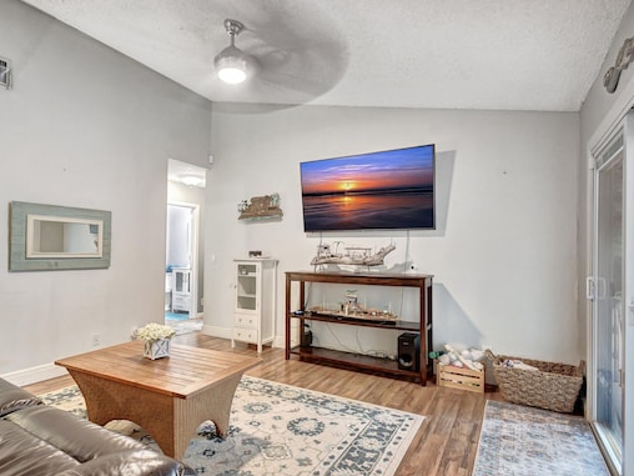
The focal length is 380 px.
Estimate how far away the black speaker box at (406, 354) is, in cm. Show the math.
Edge pixels: (408, 332), (407, 370)
Physical span ~ 36.5 cm
Apparent span = sqrt((408 - 407)**2 + (370 - 332)**2) = 38 px
Distance from the camera = focal length * physical span / apparent span = 380 * 36.5 / 38 = 365.0 cm
